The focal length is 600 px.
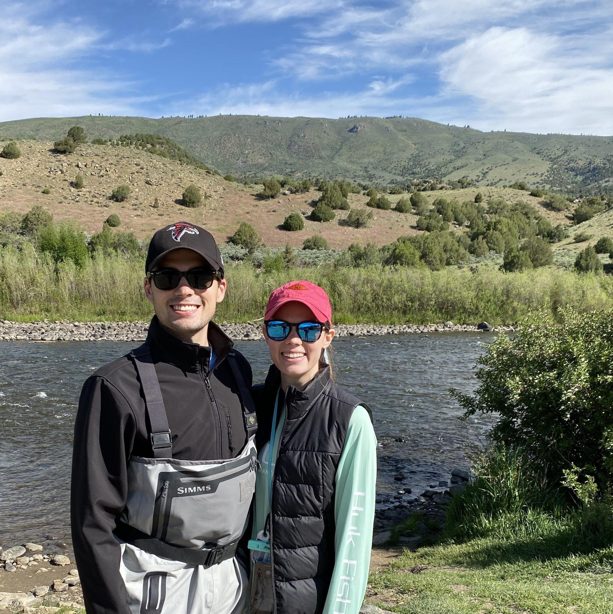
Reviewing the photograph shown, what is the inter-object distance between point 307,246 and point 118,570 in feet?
121

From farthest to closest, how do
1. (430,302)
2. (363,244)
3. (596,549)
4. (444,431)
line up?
(363,244), (430,302), (444,431), (596,549)

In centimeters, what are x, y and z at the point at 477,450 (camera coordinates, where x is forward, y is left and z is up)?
(771, -216, -181)

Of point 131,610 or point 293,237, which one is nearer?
point 131,610

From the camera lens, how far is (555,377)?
5.84m

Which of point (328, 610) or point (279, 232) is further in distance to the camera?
point (279, 232)

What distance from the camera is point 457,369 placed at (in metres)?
15.1

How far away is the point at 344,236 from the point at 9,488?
3546 centimetres

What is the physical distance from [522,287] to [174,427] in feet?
78.8

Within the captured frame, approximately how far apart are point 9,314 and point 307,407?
71.7ft

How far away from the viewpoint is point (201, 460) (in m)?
1.83

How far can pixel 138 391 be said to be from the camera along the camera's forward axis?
5.76 ft

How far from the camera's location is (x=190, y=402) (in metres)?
1.89

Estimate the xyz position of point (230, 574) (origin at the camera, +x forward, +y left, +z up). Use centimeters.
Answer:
(195, 25, -86)

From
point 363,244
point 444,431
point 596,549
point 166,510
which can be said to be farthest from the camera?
point 363,244

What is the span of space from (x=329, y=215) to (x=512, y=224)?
42.7ft

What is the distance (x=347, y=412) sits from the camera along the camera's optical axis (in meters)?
1.97

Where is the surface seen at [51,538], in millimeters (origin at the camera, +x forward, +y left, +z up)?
(5921, 2535, -2295)

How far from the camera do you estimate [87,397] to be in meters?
1.69

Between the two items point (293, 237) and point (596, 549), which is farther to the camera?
point (293, 237)

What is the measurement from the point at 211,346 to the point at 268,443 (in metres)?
0.39

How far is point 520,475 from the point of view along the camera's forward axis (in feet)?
18.7

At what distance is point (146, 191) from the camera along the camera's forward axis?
46.9 m
